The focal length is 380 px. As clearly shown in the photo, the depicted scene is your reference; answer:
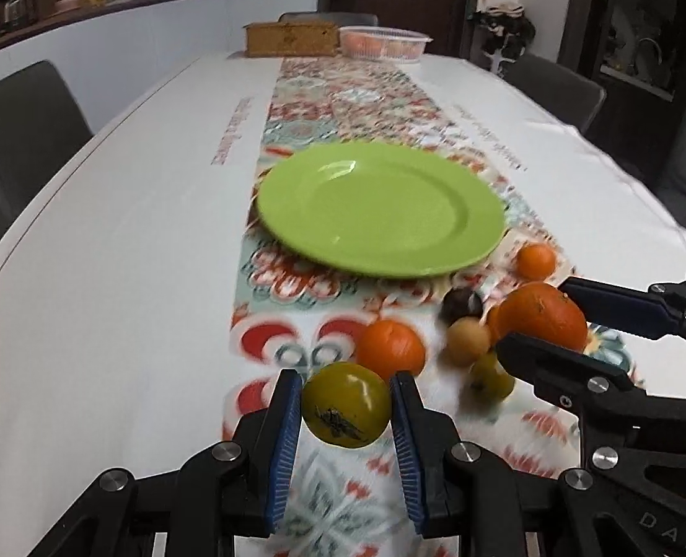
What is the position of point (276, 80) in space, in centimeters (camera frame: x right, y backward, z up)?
(-14.0, -71.1, 41.3)

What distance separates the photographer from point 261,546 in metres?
0.143

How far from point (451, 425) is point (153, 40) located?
2.219 meters

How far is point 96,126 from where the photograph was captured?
3.813 ft

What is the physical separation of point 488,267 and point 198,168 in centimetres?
32.7

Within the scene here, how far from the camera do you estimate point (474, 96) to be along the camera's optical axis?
71.5 centimetres

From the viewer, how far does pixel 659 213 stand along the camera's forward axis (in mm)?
417

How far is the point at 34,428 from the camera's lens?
16.6 centimetres

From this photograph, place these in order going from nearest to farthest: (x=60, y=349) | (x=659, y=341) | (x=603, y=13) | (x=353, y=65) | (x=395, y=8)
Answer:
1. (x=60, y=349)
2. (x=659, y=341)
3. (x=353, y=65)
4. (x=603, y=13)
5. (x=395, y=8)

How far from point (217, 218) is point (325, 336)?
164 mm

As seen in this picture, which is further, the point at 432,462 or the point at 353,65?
the point at 353,65

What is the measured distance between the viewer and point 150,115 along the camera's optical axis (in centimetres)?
56.2

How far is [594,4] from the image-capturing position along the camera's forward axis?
1240 mm

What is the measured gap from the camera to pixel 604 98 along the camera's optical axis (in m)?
0.581

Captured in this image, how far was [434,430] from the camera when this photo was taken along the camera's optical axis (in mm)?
91

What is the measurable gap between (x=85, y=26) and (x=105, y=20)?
16.3 cm

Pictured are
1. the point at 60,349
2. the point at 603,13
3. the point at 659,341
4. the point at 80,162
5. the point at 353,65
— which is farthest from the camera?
the point at 603,13

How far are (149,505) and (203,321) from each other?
0.187m

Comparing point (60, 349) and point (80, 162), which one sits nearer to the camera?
point (60, 349)

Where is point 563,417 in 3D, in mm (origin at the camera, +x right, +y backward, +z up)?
(137, -197, -86)

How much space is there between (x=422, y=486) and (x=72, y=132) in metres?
1.221

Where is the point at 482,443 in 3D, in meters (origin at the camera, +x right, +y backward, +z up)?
(0.077, -0.186, -0.091)
